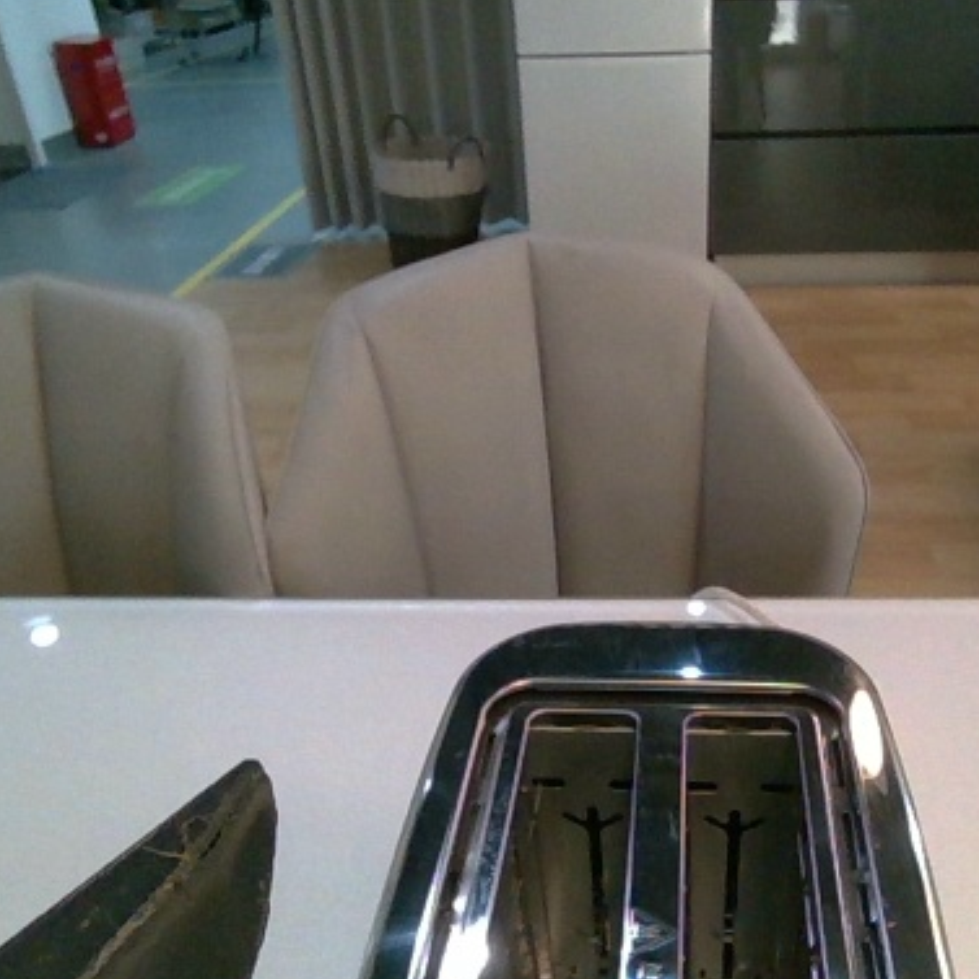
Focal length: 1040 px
The forward offset of the chrome-topped white toaster @ (650, 676) from the gripper's fingertips along the approach axis is 21 centimetres.
